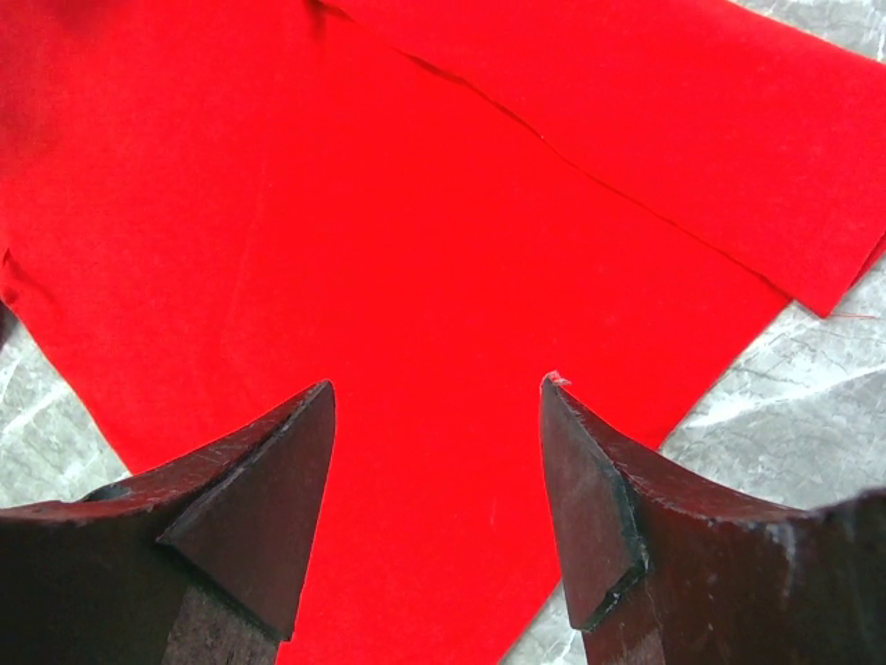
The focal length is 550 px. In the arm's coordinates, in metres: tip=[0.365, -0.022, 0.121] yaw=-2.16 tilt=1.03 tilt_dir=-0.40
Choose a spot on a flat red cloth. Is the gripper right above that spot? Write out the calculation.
Flat red cloth: pixel (346, 208)
Where the gripper would land: (514, 397)
Gap right in the image ≈ -0.088 m
Gap up in the image ≈ 0.099 m
Image right, in the arm's axes = (cos(yaw), sin(yaw)) = (cos(-2.16), sin(-2.16)) = (-0.556, -0.831)
Image up, in the arm's axes = (-sin(yaw), cos(yaw)) = (0.831, -0.556)
Move = gap right × image right + gap up × image up = -0.088 × (-0.556, -0.831) + 0.099 × (0.831, -0.556) = (0.131, 0.018) m
Goal = tip + move = (0.365, -0.022) + (0.131, 0.018) = (0.496, -0.004) m
Length of the move = √(0.131² + 0.018²) = 0.132 m
Lined up (within 0.02 m)? 0.132 ≥ 0.02, so no
